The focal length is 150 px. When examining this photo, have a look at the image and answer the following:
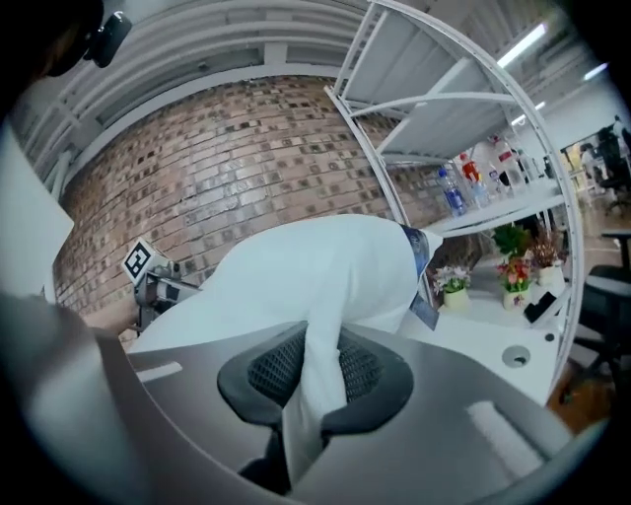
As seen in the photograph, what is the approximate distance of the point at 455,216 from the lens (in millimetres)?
495

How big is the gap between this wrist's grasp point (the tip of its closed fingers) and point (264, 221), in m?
0.501

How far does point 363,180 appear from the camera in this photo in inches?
26.27

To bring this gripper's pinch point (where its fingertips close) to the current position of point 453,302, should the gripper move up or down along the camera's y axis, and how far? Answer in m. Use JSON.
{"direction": "down", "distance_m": 0.199}

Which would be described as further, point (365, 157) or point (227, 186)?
point (365, 157)

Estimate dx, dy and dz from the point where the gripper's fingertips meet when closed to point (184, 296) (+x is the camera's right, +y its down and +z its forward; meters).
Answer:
(-0.191, 0.018, 0.067)

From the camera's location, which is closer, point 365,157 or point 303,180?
point 303,180

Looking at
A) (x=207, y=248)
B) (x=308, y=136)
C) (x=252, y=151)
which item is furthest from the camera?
(x=308, y=136)

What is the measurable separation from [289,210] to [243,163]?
303 millimetres

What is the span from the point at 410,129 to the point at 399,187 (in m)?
0.314

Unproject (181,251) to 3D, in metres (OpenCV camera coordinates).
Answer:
(-0.518, 0.007, 0.452)

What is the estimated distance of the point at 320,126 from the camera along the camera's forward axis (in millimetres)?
663

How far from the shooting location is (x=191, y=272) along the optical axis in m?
0.453

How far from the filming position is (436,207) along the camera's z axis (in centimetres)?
77.9

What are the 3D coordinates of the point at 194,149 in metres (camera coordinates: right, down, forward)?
(-0.579, -0.471, 0.502)

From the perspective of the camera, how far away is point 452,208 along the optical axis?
0.493 meters

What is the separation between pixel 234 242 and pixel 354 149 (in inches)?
28.73

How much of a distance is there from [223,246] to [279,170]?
38.4cm

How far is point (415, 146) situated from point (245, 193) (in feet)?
2.790

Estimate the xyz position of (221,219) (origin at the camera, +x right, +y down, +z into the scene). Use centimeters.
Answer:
(-36.6, -11.4, 50.4)

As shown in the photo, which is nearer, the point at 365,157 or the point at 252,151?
the point at 252,151

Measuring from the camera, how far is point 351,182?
0.649m

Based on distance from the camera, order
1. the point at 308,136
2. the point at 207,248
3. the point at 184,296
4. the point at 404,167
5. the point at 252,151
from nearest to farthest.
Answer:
the point at 184,296 < the point at 207,248 < the point at 252,151 < the point at 308,136 < the point at 404,167

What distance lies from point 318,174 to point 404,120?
414 mm

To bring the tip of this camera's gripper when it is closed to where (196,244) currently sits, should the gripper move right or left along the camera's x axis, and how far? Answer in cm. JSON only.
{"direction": "left", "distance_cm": 44.8}

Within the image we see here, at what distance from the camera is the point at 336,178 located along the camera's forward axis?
635 millimetres

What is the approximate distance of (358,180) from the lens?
0.661m
